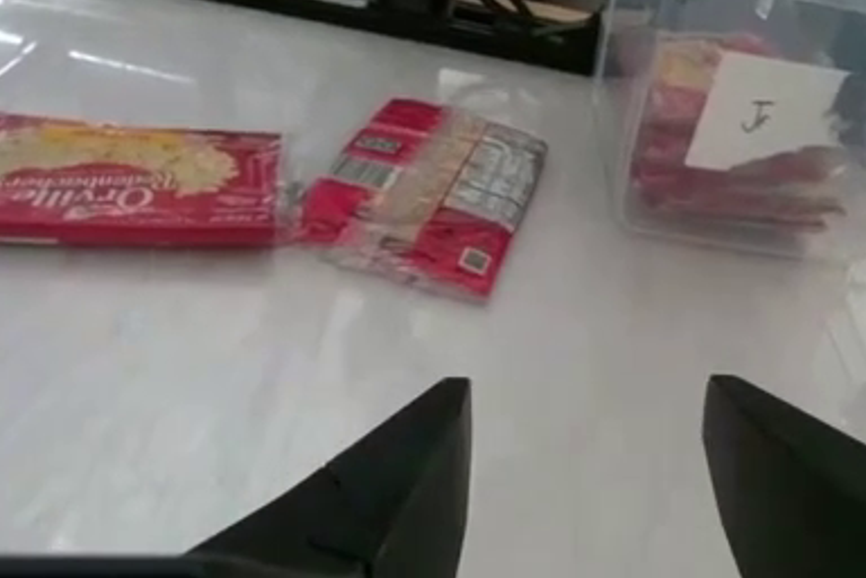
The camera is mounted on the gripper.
[request] What's the approach-axis offset to the bin at 783,80 from the fingertips?
[reply] approx. 25.6 centimetres
[request] what in-plane offset gets the end effector aligned with the bin at 783,80 in the wrist cam view
[reply] right 11.2 centimetres, up 3.1 centimetres
